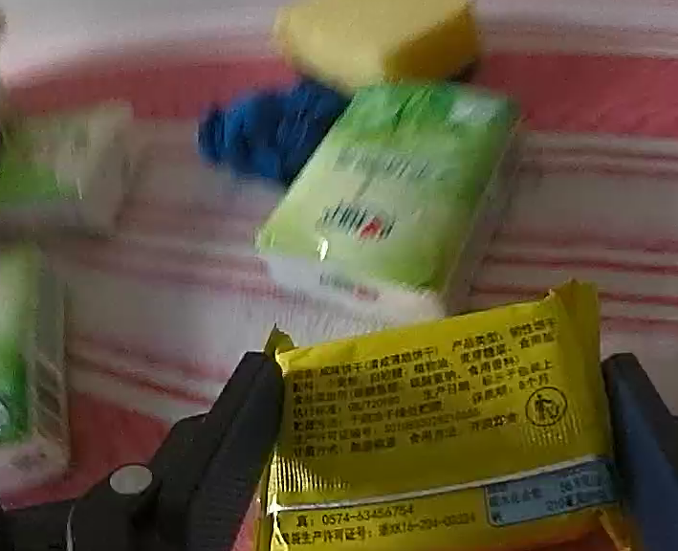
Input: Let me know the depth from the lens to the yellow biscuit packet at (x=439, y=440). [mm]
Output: The yellow biscuit packet at (x=439, y=440) is at a depth of 105 mm.
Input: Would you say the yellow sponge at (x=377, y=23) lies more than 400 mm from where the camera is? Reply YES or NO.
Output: NO
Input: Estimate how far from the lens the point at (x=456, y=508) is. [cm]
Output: The depth of the point at (x=456, y=508) is 9.9 cm.
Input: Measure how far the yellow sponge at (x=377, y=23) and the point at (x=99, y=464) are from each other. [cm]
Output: distance from the yellow sponge at (x=377, y=23) to the point at (x=99, y=464) is roughly 17.5 cm
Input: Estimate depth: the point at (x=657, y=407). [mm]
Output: The range from the camera to the point at (x=657, y=407) is 87 mm.
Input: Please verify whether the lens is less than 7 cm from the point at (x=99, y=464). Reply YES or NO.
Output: NO
